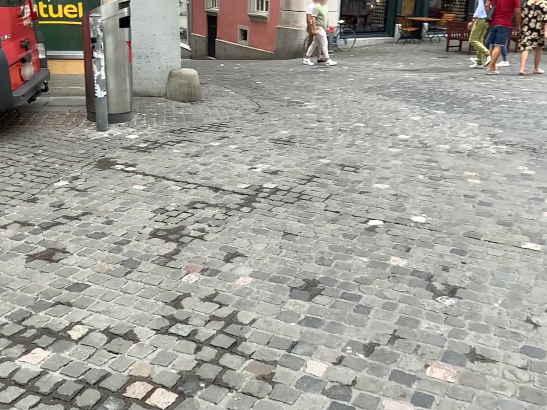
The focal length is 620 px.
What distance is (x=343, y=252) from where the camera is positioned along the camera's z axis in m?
3.51

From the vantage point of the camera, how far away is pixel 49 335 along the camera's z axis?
2640 mm

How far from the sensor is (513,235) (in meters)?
3.78

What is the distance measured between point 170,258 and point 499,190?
2503 millimetres

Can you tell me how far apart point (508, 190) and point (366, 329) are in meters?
2.32

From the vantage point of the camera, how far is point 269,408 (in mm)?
2222

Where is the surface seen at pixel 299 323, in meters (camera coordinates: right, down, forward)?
(0.11, 0.52, 2.78)

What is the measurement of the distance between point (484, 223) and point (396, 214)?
536 mm

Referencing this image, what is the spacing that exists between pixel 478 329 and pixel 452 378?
419 millimetres

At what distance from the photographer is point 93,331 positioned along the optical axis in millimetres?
2671

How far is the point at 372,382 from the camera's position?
2.38m

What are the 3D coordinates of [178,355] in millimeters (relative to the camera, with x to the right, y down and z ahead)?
(-381, 605, 2518)

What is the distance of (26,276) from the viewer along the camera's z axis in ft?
10.4

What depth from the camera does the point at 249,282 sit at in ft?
10.3

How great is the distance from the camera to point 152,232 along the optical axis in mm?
3758

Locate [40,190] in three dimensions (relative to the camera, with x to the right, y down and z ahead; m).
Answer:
(-1.70, -0.10, 4.49)
